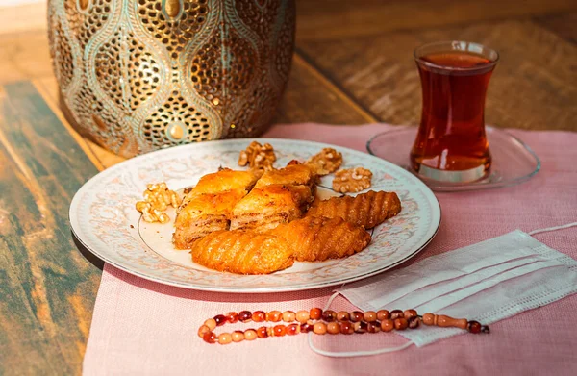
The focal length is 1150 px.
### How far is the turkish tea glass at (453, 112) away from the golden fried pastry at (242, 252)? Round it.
Just about 0.22 m.

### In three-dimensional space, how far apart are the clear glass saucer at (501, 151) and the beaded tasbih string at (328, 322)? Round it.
Looks like 0.30 m.

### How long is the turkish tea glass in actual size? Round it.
That's around 0.10 m.

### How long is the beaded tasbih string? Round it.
Around 0.17 m, longest side.

